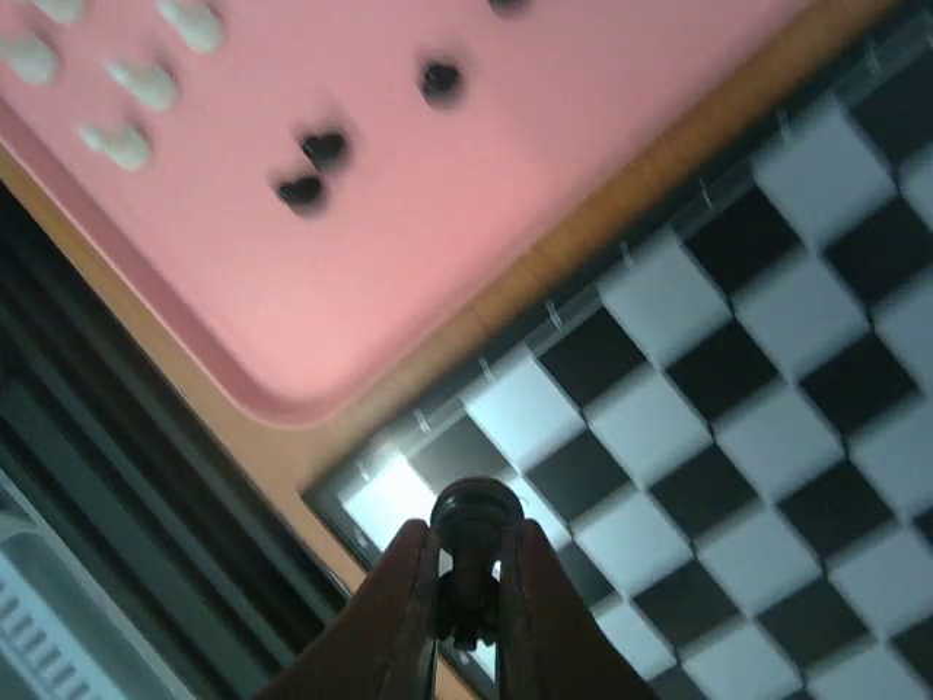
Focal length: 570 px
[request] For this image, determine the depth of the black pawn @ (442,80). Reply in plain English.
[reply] The black pawn @ (442,80) appears at a camera distance of 19.9 cm.
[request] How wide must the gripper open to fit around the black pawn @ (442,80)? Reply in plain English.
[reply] The span of the black pawn @ (442,80) from edge to edge is 1.4 cm.
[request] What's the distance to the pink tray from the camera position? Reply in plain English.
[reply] The pink tray appears at a camera distance of 22.8 cm.
